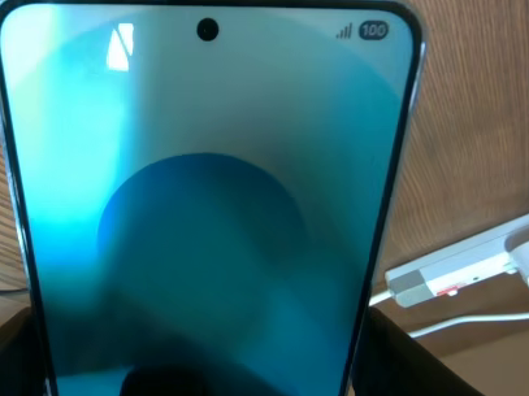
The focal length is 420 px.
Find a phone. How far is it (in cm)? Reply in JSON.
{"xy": [204, 108], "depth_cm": 7.0}
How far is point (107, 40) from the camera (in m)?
0.067
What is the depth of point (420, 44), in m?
0.066
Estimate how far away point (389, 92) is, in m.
0.068
